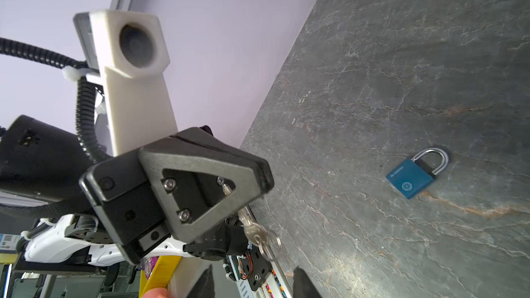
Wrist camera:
Operator: What is the projected distance from the fingertips to the padlock seen at column 408, row 177 along the approach direction?
(a) 0.101 m
(b) 0.067 m
(c) 0.151 m
Robot: c
Operator: How much do the fingers need to go left or right to get in line with the padlock seen at column 408, row 177?
(a) 0.197 m right
(b) 0.197 m left
Robot: a
